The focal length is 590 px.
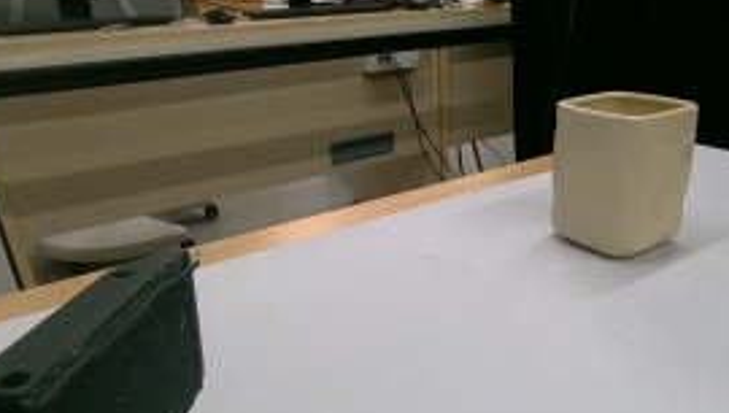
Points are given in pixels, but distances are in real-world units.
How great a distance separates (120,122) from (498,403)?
1.31 m

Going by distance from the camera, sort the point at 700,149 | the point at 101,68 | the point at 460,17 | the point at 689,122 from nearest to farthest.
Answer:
1. the point at 689,122
2. the point at 700,149
3. the point at 101,68
4. the point at 460,17

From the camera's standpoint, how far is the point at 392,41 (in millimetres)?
1335

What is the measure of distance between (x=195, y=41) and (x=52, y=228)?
54.5 centimetres

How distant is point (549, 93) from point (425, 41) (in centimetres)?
38.4

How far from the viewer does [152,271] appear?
0.09 meters

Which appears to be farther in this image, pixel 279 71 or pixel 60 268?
pixel 60 268

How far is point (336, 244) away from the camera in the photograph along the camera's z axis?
489 millimetres

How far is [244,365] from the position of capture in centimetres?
33.6

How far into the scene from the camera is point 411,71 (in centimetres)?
172.8

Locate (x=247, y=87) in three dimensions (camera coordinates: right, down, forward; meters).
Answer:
(-0.292, -0.298, 1.520)

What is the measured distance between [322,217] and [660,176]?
323 millimetres

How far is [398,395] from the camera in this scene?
0.983 ft

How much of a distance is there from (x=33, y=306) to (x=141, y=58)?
2.402ft

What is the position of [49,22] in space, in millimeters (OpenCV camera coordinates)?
(-845, -494, 1671)

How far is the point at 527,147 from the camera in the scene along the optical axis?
1647 millimetres

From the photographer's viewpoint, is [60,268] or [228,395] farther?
[60,268]

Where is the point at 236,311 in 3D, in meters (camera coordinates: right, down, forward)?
(-0.084, 0.070, 0.394)

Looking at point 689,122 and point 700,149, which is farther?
point 700,149

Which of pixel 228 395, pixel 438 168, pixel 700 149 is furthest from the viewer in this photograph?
pixel 438 168

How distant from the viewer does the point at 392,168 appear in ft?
6.07

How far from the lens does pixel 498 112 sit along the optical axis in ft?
6.28

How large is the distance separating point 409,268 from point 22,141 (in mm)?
1186
